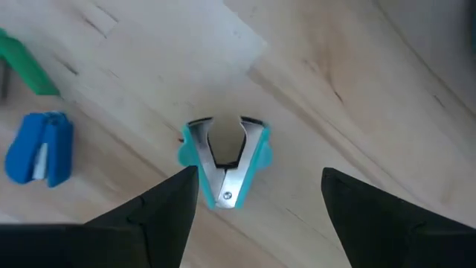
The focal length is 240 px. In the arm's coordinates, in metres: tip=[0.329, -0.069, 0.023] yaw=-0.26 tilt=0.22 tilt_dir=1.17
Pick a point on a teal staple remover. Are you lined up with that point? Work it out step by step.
Teal staple remover: pixel (233, 182)
Where the gripper would land: (257, 165)
Error right in the image ≈ -0.013 m
Error up in the image ≈ -0.010 m
Image right, in the arm's axes = (cos(yaw), sin(yaw)) = (cos(-0.26), sin(-0.26)) = (0.966, -0.257)
Image up, in the arm's axes = (-sin(yaw), cos(yaw)) = (0.257, 0.966)
Move = error right * image right + error up * image up = -0.013 * (0.966, -0.257) + (-0.010) * (0.257, 0.966) = (-0.015, -0.006) m
Goal = tip + move = (0.329, -0.069) + (-0.015, -0.006) = (0.314, -0.075) m
Distance to move = sqrt((-0.015)^2 + (-0.006)^2) = 0.016 m
Lined up (within 0.02 m)? 0.016 < 0.02, so yes
